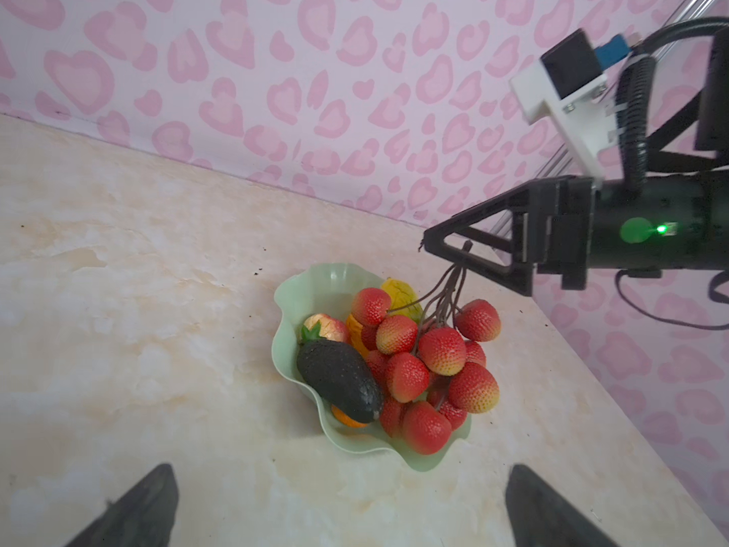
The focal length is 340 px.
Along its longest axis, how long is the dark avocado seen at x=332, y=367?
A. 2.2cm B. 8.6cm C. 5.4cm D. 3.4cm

B

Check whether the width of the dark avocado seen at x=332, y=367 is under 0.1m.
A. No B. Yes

B

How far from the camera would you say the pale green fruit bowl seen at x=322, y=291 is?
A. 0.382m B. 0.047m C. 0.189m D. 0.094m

A

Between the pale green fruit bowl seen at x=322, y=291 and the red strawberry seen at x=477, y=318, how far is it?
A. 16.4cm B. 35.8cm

A

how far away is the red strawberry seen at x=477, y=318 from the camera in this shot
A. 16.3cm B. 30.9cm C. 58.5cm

B

